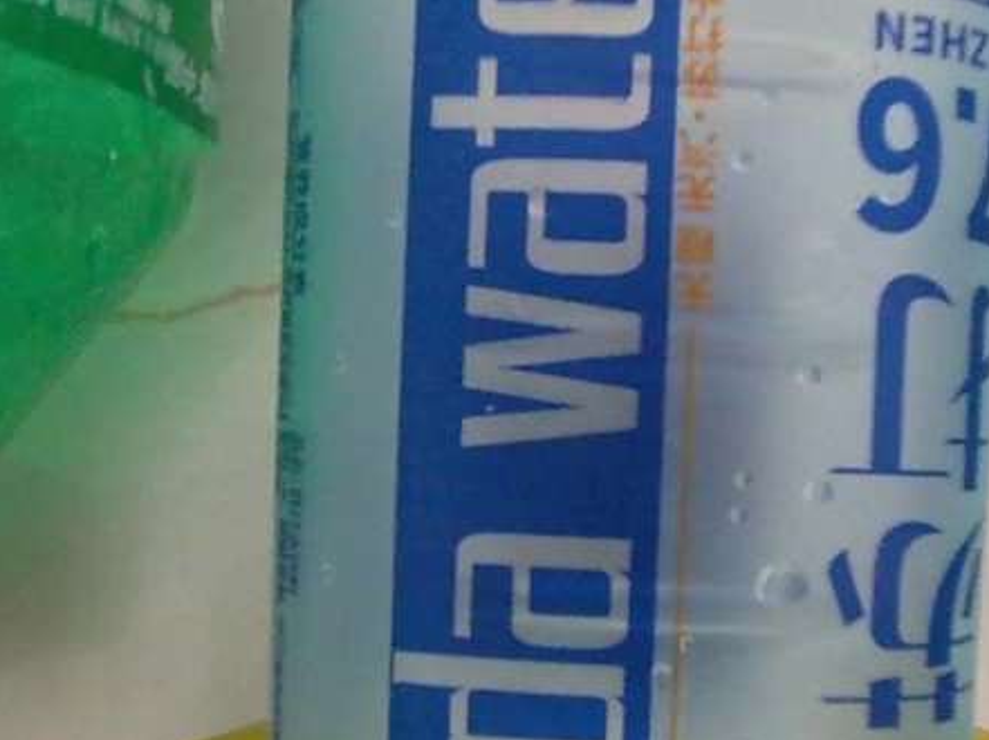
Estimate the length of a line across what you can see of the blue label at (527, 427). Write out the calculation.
True span ≈ 1.6 cm
Opposite edges: (400, 422), (660, 433)
Span in the image = √((660 - 400)² + (433 - 422)²) = 260 px
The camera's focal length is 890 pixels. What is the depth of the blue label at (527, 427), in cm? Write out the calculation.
Distance = focal length · true span / span in the image = 890 · 1.6 / 260 = 5.5 cm
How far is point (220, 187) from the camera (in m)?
0.105
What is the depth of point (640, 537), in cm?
5.2
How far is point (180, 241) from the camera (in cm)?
10.4
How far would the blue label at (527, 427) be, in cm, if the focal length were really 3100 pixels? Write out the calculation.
Distance = focal length · true span / span in the image = 3100 · 1.6 / 260 = 19.1 cm
